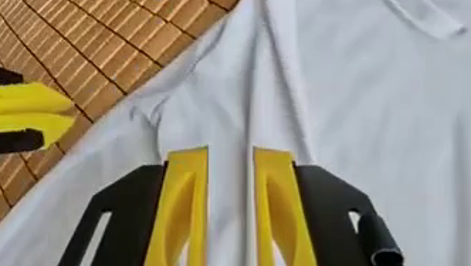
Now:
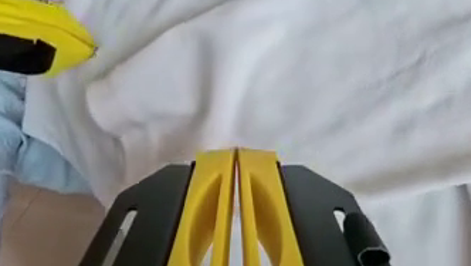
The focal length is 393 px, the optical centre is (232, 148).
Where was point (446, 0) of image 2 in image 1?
out of view
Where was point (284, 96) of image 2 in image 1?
out of view
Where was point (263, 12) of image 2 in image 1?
out of view
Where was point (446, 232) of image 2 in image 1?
out of view
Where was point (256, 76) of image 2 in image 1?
out of view
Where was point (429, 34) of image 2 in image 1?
out of view
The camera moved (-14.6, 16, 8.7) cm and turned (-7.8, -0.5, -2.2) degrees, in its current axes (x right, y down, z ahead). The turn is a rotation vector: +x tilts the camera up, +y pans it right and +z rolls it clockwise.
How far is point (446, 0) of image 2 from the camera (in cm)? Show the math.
In image 1: out of view, so can't triangulate
Depth ≈ 15.8 cm
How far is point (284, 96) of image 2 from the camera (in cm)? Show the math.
In image 1: out of view, so can't triangulate
Depth ≈ 17.1 cm
